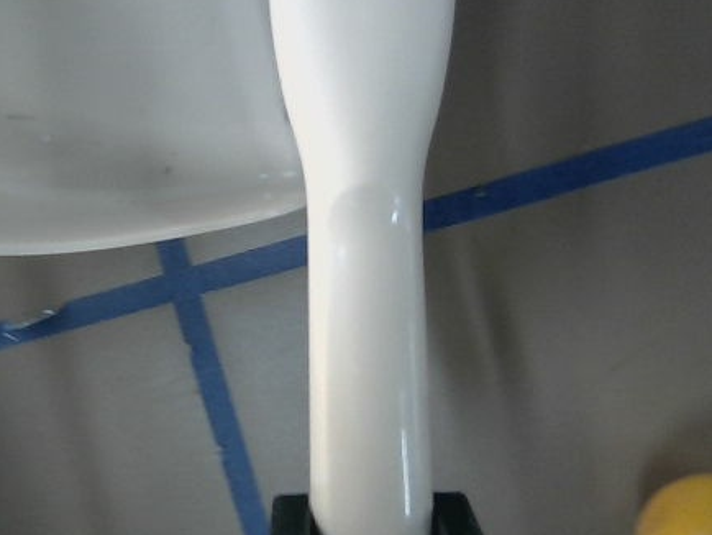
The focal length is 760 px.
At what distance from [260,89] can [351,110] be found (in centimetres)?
9.1

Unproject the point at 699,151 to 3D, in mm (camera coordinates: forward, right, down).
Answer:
(231, 101, -34)

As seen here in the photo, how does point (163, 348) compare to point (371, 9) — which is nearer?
point (371, 9)

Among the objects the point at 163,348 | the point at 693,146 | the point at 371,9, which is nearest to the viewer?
the point at 371,9

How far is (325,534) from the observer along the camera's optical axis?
14.1cm

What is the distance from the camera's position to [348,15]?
149 mm

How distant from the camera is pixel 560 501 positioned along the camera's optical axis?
0.253m

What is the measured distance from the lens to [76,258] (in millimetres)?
249

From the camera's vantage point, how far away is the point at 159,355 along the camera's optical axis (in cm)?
25.3

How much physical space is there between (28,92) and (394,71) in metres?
0.142

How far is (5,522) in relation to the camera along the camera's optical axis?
268 mm

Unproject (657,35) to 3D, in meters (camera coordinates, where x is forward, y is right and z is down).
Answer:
(0.226, 0.087, -0.067)

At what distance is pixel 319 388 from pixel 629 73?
5.67 inches

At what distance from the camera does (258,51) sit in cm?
23.0

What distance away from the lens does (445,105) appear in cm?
23.3

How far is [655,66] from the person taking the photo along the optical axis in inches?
8.96

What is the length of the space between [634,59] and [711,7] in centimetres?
2.5

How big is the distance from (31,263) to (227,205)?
0.237 feet

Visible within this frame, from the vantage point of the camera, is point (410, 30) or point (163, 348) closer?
point (410, 30)

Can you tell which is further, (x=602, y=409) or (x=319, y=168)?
(x=602, y=409)

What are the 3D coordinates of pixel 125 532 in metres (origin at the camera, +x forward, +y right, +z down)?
(0.266, -0.082, 0.094)

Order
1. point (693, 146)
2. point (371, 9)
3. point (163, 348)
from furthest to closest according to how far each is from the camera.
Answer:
point (163, 348)
point (693, 146)
point (371, 9)

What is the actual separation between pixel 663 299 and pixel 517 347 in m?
0.046
